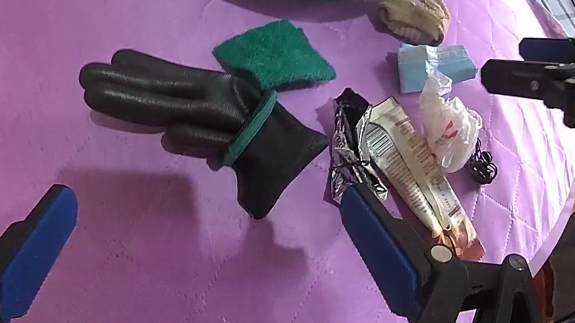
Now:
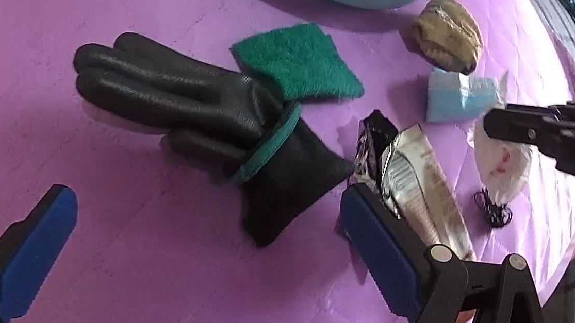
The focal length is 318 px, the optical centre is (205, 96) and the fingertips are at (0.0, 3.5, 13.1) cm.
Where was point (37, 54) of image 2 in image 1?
[44, 78]
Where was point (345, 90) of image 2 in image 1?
[317, 75]
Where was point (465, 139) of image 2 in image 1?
[442, 105]
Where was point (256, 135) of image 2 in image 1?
[239, 121]
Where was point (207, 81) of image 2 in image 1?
[194, 81]
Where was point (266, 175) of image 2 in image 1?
[254, 155]
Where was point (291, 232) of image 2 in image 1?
[282, 203]
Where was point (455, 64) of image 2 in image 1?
[424, 38]
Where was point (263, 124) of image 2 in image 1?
[246, 112]
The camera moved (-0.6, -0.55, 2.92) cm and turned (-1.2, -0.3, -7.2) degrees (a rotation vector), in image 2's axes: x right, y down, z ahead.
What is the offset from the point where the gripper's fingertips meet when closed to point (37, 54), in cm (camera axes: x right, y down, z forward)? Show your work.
Same point in image 1: (44, 78)
Lens distortion: large, but it has little effect on this depth
Without the rotation = (44, 78) rotated by (1.2, 0.3, 7.2) degrees = (50, 51)
Parallax in x = 50 - 37 = 13 px
Pixels from centre = 50 - 205 = -155 px
Depth = (focal length * move right - pixels from centre * move ahead) / parallax = (318 * (-0.6) - (-155) * 2.92) / 13 = (-190.8 - (-452.6)) / 13 = 261.8 / 13 = 20.1 cm
Right of the camera ≈ -11.8 cm
Down from the camera ≈ -2.9 cm
Offset = (right, down, depth) - fingertips = (-11.8, -2.9, 20.1) - (0.0, 3.5, 13.1) = (-11.8, -6.4, 7.0) cm
Is that point where the fingertips would close? no
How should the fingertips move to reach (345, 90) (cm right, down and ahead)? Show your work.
Same point in image 1: (317, 75)
Lens distortion: too large to triangulate
Depth ≈ 18.9 cm
Right of the camera ≈ 8.9 cm
Down from the camera ≈ -0.3 cm
Offset = (right, down, depth) - fingertips = (8.9, -0.3, 18.9) - (0.0, 3.5, 13.1) = (8.9, -3.8, 5.8) cm
Is that point where the fingertips would close? no
